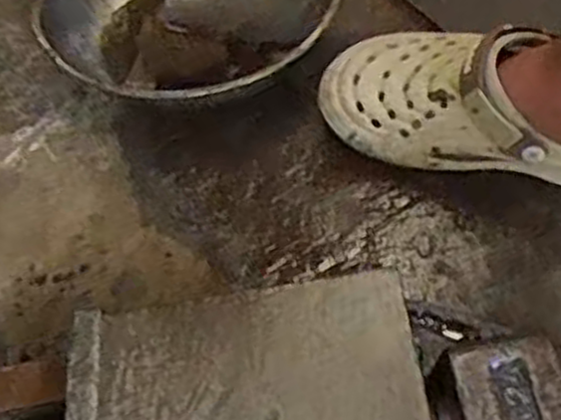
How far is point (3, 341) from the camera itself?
1.896 feet

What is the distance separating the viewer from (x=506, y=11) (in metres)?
0.703

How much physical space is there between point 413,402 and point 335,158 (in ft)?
0.897

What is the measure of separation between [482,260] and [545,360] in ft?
0.579

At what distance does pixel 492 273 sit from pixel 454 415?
0.579 feet

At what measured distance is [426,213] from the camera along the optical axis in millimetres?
576

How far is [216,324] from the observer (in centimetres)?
41.7

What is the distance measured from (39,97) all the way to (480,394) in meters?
0.497

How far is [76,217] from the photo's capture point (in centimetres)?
63.2

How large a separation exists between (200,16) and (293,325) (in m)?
0.360

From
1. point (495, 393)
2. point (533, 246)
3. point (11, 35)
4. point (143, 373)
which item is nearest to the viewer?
point (495, 393)

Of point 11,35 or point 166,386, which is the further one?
point 11,35

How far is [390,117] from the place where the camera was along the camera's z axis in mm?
565

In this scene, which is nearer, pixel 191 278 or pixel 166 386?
pixel 166 386

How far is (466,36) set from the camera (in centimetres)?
58.9

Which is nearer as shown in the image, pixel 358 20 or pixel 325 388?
pixel 325 388

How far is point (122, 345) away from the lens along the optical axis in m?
0.420

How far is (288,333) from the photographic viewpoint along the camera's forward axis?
409 millimetres

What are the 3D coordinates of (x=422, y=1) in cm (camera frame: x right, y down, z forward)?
(13.4, -19.7, 71.6)

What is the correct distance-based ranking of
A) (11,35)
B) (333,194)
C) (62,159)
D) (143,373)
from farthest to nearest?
(11,35) → (62,159) → (333,194) → (143,373)

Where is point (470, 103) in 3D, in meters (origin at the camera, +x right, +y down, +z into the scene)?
(0.130, -0.073, 0.519)

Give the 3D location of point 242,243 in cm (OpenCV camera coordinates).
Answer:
(-2.7, 2.4, 58.8)

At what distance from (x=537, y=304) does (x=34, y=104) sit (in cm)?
45.9
